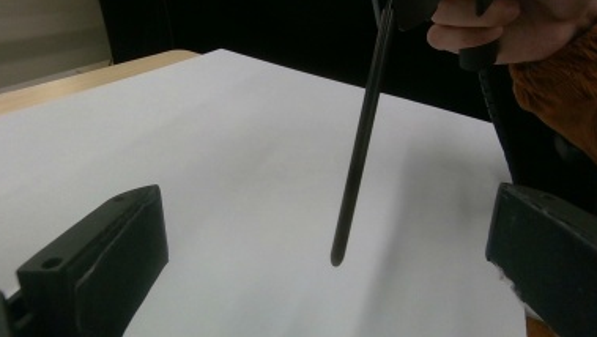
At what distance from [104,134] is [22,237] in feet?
0.468

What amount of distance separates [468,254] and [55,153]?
36.3 cm

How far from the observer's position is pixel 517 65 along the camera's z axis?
0.249 metres

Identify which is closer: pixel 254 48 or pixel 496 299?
pixel 496 299

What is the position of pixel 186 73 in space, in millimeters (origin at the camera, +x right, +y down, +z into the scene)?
(-168, -143, 512)

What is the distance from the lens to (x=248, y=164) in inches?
13.01

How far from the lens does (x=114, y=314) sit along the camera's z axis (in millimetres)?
67

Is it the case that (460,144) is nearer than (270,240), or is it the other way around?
(270,240)

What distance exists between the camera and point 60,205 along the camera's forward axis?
0.252 meters

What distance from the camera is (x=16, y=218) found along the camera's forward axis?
235 mm

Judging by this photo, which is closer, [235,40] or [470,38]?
[470,38]

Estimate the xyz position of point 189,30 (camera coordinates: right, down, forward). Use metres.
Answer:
(-0.430, -0.544, 1.346)

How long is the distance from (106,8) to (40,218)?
120.7 cm

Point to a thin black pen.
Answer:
[359, 144]

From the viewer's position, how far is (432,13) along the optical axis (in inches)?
5.49

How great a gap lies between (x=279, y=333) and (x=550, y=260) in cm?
15.6

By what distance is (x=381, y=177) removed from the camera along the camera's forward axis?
1.127ft

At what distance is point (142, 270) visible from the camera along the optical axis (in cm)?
7.8
